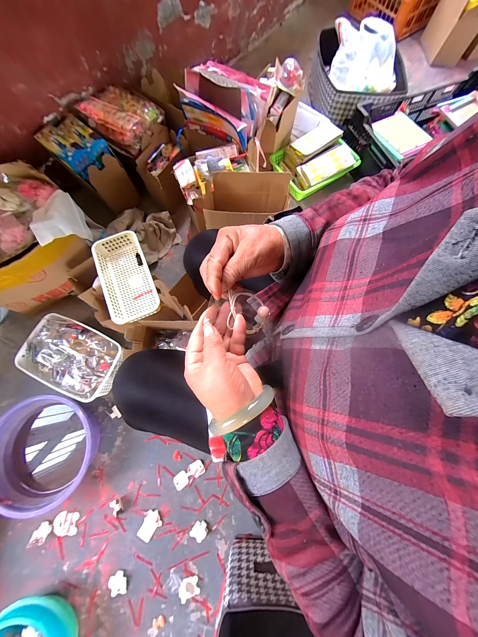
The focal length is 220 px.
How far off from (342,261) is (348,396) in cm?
12.8

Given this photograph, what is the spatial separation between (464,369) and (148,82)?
4.245ft

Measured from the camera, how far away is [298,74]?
76.6cm

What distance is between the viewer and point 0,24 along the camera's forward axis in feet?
1.927

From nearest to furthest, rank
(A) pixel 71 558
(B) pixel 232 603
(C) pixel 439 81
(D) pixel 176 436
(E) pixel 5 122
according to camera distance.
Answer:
(D) pixel 176 436, (B) pixel 232 603, (A) pixel 71 558, (E) pixel 5 122, (C) pixel 439 81

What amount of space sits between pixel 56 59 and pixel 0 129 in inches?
11.65

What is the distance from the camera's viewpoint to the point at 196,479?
66.3 centimetres

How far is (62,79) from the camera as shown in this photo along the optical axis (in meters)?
0.752

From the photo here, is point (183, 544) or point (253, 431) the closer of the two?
point (253, 431)

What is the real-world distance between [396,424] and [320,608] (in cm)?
17.7

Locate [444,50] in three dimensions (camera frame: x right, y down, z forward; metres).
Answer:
(1.052, -1.371, 1.118)

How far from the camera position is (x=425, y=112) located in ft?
3.196

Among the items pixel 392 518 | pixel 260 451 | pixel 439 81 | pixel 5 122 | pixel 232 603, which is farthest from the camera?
pixel 439 81

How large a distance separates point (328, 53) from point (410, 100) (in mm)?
417

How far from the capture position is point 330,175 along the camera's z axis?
877 mm

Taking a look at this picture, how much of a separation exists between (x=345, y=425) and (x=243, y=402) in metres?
0.087

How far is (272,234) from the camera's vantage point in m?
0.254

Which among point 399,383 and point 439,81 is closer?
point 399,383

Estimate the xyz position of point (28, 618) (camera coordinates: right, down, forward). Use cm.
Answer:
(-50.6, 72.2, 52.5)

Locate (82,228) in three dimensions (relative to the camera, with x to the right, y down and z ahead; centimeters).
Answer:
(-45.7, -26.4, 64.0)

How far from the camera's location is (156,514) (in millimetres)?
640

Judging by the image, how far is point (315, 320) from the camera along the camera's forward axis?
21.0cm

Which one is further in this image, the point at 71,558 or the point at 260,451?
the point at 71,558
